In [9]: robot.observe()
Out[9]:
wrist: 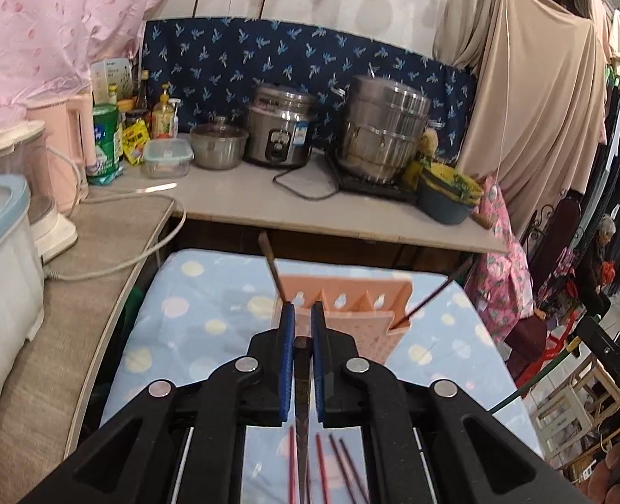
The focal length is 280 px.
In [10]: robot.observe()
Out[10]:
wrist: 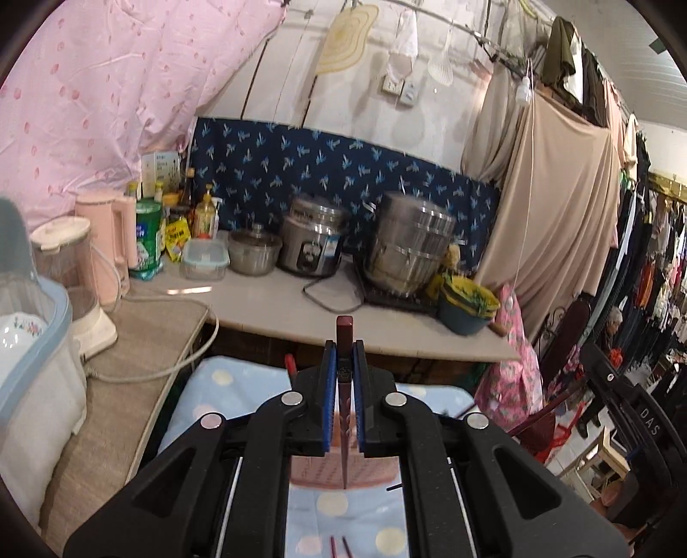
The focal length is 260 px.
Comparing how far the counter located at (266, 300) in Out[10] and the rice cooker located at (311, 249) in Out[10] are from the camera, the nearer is the counter.
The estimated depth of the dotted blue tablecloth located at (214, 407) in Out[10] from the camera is sixteen inches.
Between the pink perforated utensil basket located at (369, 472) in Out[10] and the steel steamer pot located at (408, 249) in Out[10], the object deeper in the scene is the steel steamer pot.
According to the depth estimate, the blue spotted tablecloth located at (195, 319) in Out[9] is seventeen inches from the camera.
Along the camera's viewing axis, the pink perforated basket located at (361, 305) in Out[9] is fifteen inches out.
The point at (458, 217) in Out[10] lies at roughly forty-five inches from the camera.
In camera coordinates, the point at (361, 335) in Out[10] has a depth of twenty-eight inches.
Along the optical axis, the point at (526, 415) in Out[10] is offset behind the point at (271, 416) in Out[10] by thirty-one inches.
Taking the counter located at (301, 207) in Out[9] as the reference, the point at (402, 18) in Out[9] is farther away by seven inches.
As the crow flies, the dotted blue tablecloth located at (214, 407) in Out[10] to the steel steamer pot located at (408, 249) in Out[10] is twenty-seven inches.
